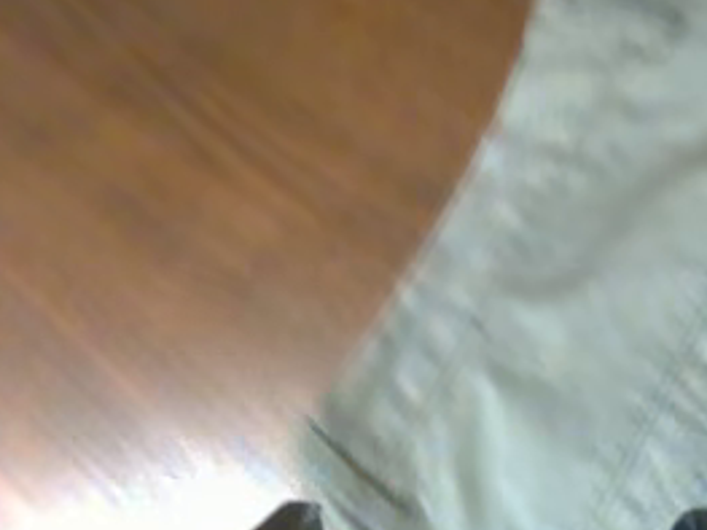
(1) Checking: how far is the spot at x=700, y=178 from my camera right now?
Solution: about 25.8 cm
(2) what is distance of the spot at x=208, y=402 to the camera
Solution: about 36.7 cm
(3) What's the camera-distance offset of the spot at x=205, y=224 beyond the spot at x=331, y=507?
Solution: about 8.0 cm
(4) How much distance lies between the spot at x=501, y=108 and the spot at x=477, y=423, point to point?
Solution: about 11.0 cm
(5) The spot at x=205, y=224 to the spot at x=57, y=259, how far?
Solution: about 9.4 cm
